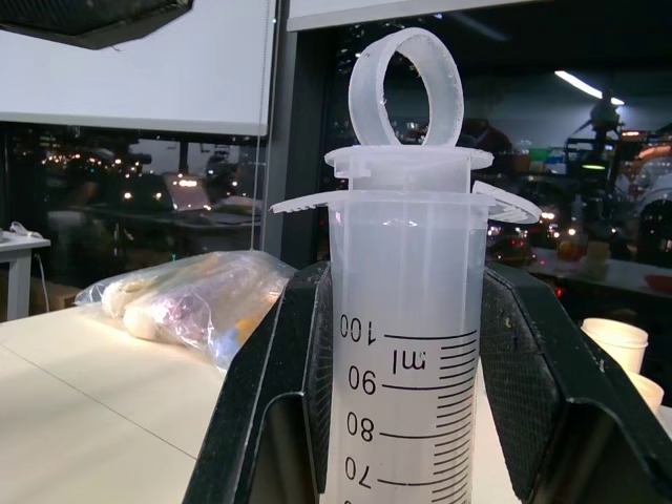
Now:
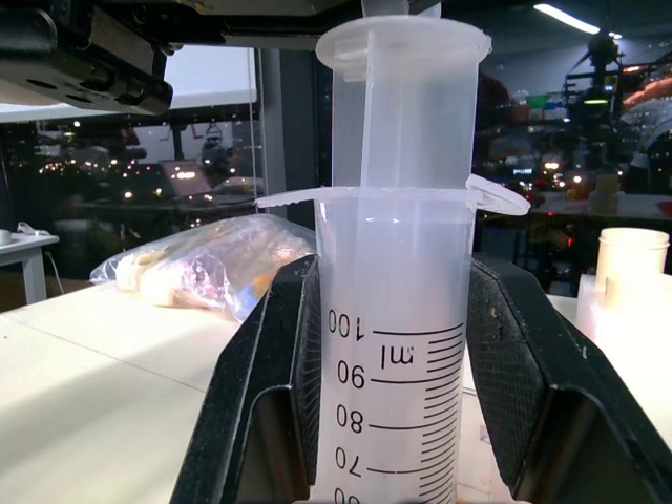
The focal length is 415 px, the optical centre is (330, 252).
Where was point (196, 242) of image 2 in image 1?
[187, 274]
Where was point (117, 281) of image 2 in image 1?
[101, 305]
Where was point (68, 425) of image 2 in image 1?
[30, 477]
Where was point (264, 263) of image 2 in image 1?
[250, 305]
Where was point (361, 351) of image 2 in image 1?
moved
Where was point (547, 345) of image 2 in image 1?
on the gripper
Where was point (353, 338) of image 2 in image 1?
moved
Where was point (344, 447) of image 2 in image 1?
moved
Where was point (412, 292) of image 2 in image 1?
moved
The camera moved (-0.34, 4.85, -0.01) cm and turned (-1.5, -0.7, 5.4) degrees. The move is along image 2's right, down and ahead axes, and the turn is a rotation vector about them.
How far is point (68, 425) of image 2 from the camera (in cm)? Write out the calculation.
In image 1: (30, 477)
Lens distortion: small
With the camera's turn undone = (30, 477) rotated by (1.5, 0.7, -5.4) degrees = (63, 488)
Parallax in y = 488 − 425 = 63 px
Pixels from centre = 488 − 252 = 236 px
Depth = (focal length × move down − pixels from centre × move ahead) / parallax = (415 × 4.85 − 236 × (-0.01)) / 63 = (2012.75 − (-2.36)) / 63 = 2015.11 / 63 = 32.0 cm
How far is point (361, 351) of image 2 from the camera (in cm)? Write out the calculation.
In image 1: it moved, so can't triangulate
Depth ≈ 8.6 cm
